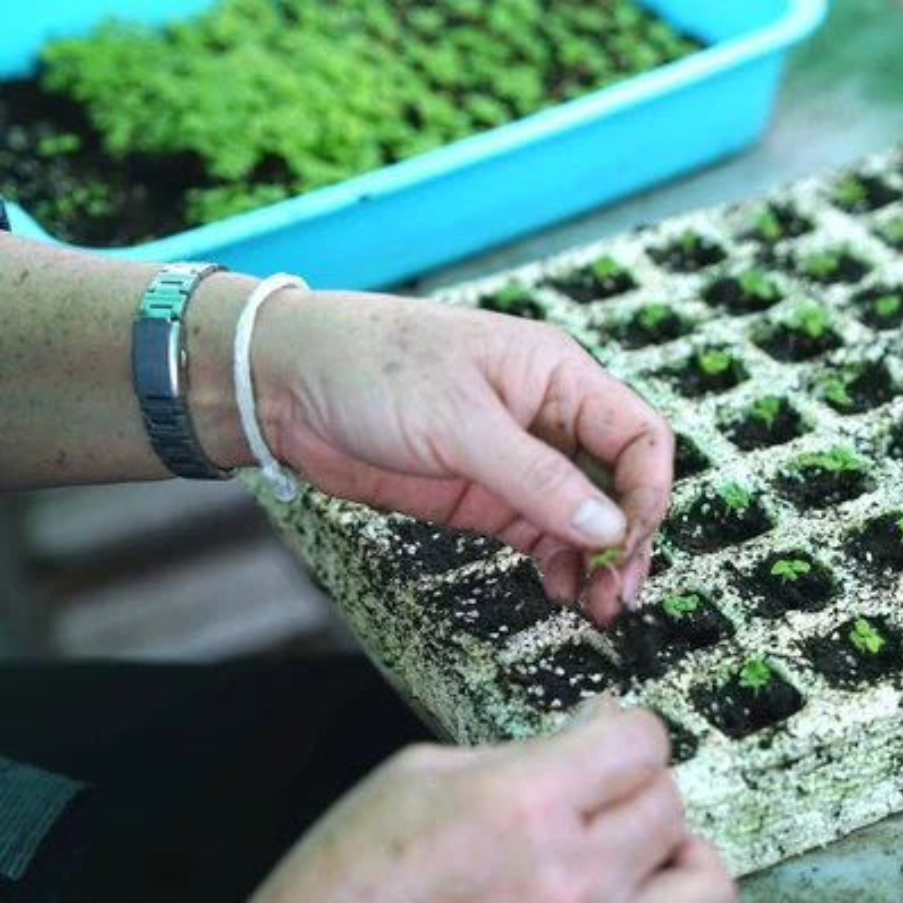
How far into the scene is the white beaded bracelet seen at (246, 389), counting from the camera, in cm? 64.6
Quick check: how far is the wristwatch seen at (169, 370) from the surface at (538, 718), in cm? 14.3
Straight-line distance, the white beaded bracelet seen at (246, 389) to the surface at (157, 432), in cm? 3.6
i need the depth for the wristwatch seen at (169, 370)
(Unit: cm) 65.1
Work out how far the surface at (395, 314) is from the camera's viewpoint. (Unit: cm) 63.2
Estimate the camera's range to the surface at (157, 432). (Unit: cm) 66.3
